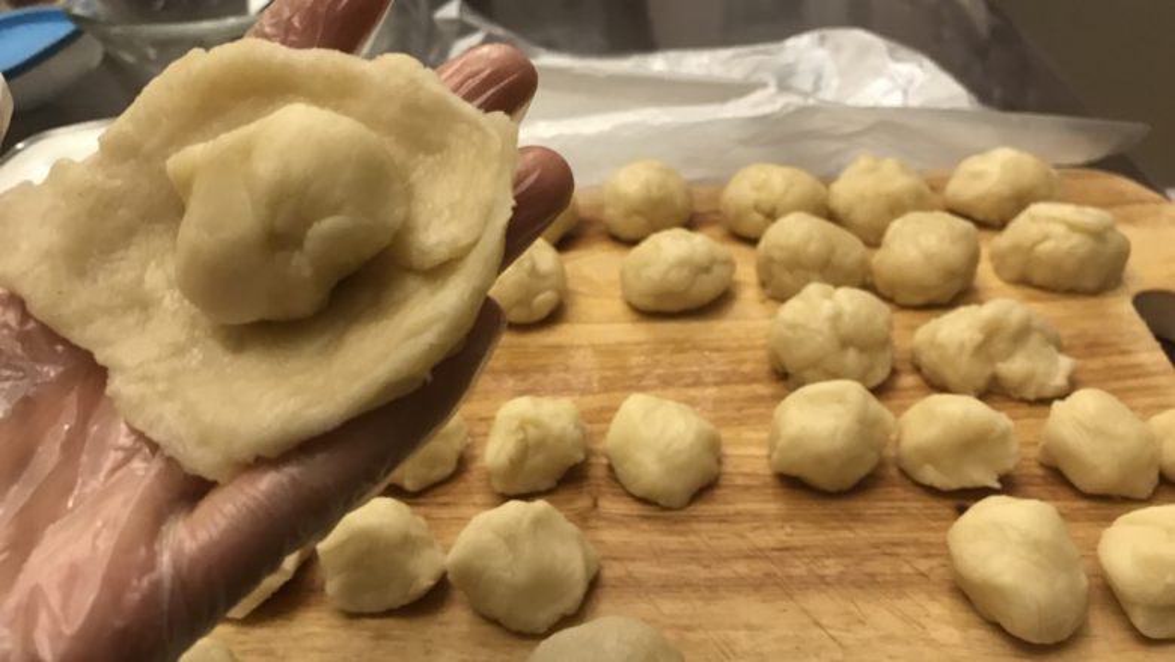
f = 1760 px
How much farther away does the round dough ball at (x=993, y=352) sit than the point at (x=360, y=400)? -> Close to 14 cm.
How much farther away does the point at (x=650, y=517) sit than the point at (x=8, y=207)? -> Close to 8 cm.
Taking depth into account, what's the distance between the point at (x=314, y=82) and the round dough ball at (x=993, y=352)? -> ~22 cm
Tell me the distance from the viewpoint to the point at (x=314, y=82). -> Its depth is about 39 cm.
